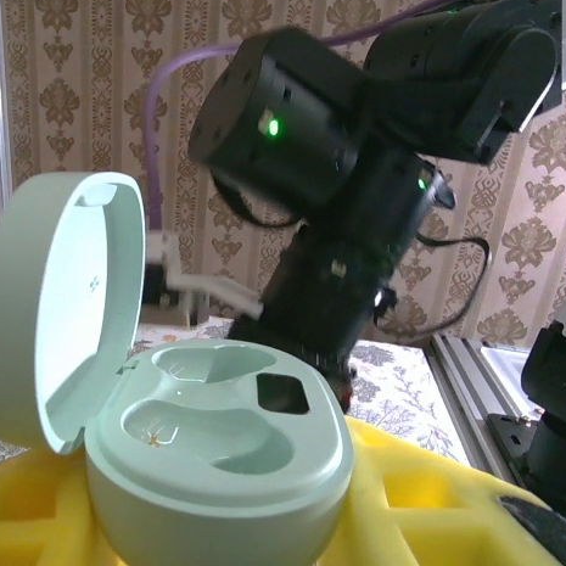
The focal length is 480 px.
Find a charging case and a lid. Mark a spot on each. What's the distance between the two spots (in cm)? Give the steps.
Charging case: at (218, 447), depth ≈ 7.6 cm
Lid: at (34, 352), depth ≈ 6.4 cm
Difference across the image ≈ 3.0 cm
Depth difference = 7.6 - 6.4 = 1.2 cm
Total distance = √(difference across the image² + depth difference²) = √(3.0² + 1.2²) = 3.2 cm
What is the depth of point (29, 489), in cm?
7.3
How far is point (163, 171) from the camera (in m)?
0.728
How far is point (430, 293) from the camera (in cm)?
69.9
